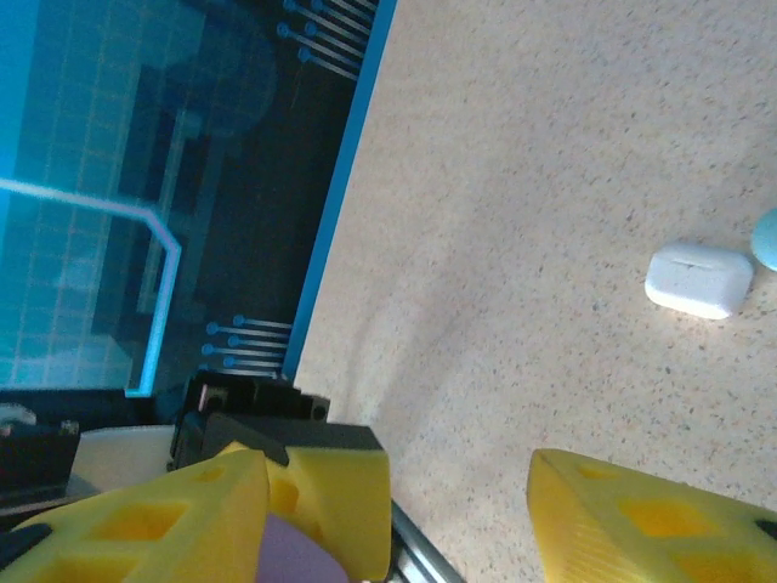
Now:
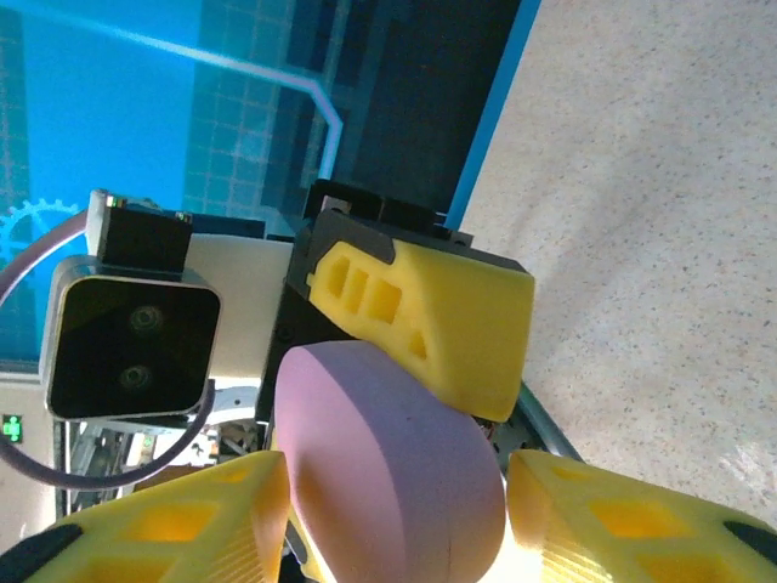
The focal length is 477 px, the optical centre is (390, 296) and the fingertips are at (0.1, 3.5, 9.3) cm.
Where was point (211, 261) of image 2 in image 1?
[91, 458]
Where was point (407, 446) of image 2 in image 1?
out of view
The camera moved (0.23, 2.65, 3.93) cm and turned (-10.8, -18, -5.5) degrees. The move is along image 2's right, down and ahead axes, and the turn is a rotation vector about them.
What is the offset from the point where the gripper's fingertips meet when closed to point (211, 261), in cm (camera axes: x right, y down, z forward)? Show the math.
In image 1: (91, 458)
Lens distortion: small
With the camera's turn undone = (91, 458) rotated by (10.8, 18, 5.5) degrees = (270, 330)
Shift in y = 330 − 261 = 69 px
Pixels from centre = 330 − 296 = 34 px
Depth = (focal length × move down − pixels from centre × move ahead) / shift = (477 × 2.65 − 34 × 3.93) / 69 = (1264.05 − 133.62) / 69 = 1130.43 / 69 = 16.4 cm
Right of the camera = (x − centre x) × depth / focal length = (211 − 390) × 16.4 / 477 = -6.2 cm
Down from the camera = (y − centre y) × depth / focal length = (261 − 296) × 16.4 / 477 = -1.2 cm
Offset = (right, down, depth) − fingertips = (-6.2, -1.2, 16.4) − (0.1, 3.5, 9.3) = (-6.3, -4.7, 7.1) cm
Would closing now pinch that exact spot? no
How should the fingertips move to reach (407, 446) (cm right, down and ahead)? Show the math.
In image 1: out of view, so can't triangulate
Depth ≈ 7.8 cm
Right of the camera = (x − centre x) × depth / focal length = (407 − 390) × 7.8 / 477 = 0.3 cm
Down from the camera = (y − centre y) × depth / focal length = (446 − 296) × 7.8 / 477 = 2.5 cm
Offset = (right, down, depth) − fingertips = (0.3, 2.5, 7.8) − (0.1, 3.5, 9.3) = (0.2, -1.0, -1.5) cm
Would closing now pinch that exact spot? maybe
